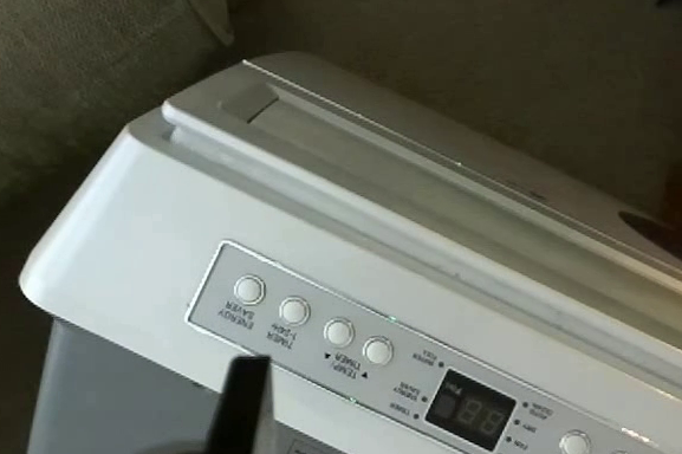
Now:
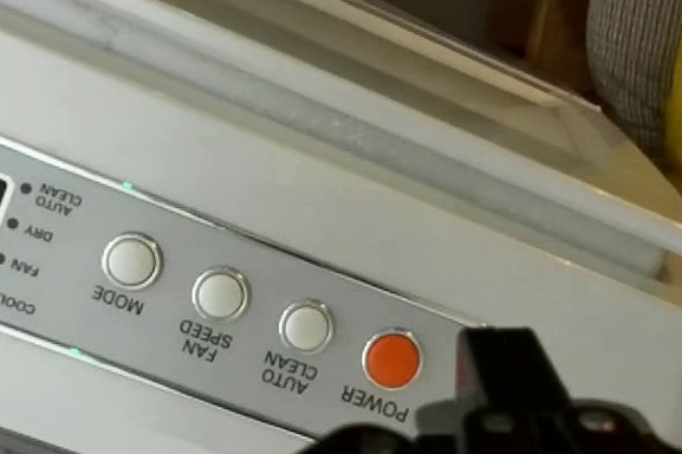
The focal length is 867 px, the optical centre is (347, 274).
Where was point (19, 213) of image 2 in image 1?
[520, 417]
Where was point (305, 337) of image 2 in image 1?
out of view
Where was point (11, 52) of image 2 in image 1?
[525, 336]
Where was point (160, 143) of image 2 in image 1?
[594, 385]
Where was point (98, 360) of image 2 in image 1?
out of view
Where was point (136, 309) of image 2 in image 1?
out of view
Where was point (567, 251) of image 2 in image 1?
out of view
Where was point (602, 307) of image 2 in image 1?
out of view
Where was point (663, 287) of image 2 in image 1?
out of view
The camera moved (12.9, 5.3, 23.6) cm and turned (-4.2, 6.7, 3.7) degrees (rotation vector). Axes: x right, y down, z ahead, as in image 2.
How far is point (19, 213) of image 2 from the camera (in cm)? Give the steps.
In image 1: (520, 417)
Lens distortion: small
Without the rotation = (520, 417) rotated by (4.2, -6.7, -3.7) degrees = (422, 343)
Disparity in x = 422 − 19 = 403 px
Pixels from centre = 422 − 347 = 75 px
Depth = (focal length × move right − pixels from centre × move ahead) / disparity = (867 × 12.9 − 75 × 23.6) / 403 = (11184.3 − 1770) / 403 = 9414.3 / 403 = 23.4 cm
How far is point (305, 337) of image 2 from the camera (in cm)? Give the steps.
In image 1: out of view, so can't triangulate
Estimated depth ≈ 25.0 cm
